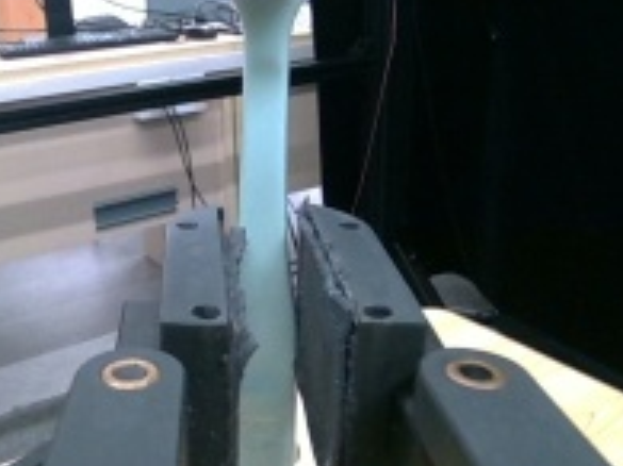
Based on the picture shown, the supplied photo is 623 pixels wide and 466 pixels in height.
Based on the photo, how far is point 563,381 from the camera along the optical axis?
56.4 centimetres

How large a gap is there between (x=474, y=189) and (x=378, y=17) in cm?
46.0

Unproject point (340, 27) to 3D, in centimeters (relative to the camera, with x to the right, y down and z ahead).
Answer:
(5.8, -45.8, 157.0)

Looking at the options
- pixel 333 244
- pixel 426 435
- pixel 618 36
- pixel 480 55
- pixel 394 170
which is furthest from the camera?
pixel 394 170

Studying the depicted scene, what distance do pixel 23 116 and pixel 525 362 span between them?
906mm

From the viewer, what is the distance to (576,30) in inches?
54.50

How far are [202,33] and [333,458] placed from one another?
72.33 inches

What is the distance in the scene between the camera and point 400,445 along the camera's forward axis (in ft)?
0.270

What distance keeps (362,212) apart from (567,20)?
612mm

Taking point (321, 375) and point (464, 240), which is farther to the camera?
point (464, 240)

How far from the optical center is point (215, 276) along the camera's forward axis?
0.289 ft

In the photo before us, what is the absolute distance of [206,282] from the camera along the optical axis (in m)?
0.087

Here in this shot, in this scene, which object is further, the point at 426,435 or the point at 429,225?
the point at 429,225

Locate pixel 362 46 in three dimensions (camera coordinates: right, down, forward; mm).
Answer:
(107, -417, 1586)

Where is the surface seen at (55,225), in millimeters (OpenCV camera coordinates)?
(-613, -19, 1591)

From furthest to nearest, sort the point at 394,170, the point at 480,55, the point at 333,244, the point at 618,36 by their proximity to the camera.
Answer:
the point at 394,170
the point at 480,55
the point at 618,36
the point at 333,244

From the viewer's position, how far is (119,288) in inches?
87.94

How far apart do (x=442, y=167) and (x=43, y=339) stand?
3.907 feet

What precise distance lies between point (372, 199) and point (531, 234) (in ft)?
1.192

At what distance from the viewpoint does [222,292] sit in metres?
0.085

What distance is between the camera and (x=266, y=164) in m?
0.117

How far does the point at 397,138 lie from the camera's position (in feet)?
5.493

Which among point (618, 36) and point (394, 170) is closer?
point (618, 36)
